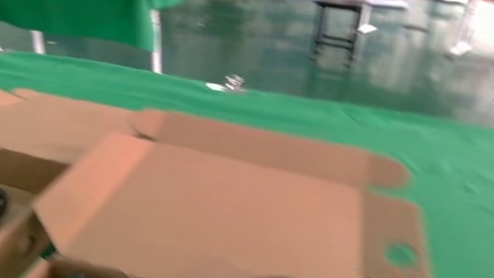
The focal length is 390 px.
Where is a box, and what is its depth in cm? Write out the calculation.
Location: (191, 208)
Edge pixels: (40, 219), (423, 240)
Span in pixels = √((423 - 40)² + (240 - 219)²) = 384 px
Actual span ≈ 31.8 cm
Distance from the camera = focal length · actual span / span in pixels = 390 · 31.8 / 384 = 32.3 cm
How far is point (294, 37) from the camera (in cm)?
356.8
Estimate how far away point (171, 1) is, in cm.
223.0
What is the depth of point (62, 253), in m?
0.310
